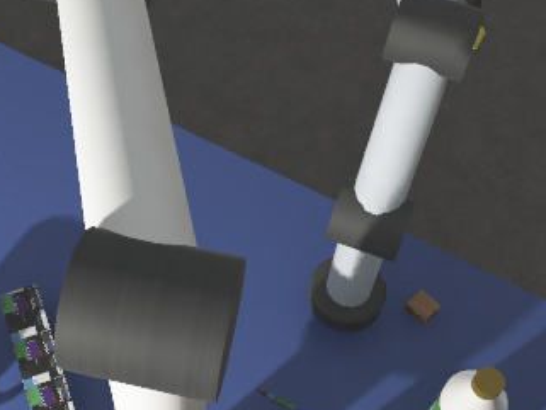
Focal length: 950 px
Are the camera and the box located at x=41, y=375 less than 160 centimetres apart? Yes
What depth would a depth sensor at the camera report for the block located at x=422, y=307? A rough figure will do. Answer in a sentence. The depth is 117 centimetres.
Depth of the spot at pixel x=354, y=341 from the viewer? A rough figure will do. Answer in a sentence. That's 115 centimetres.
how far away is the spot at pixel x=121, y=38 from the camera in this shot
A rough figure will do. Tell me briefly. About 72 centimetres from the camera.
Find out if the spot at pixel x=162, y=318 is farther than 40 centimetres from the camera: Yes
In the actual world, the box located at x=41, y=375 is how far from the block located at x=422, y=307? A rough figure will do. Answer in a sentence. That's roughly 46 centimetres.
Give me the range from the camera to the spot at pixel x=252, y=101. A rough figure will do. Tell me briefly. Roughly 239 centimetres.
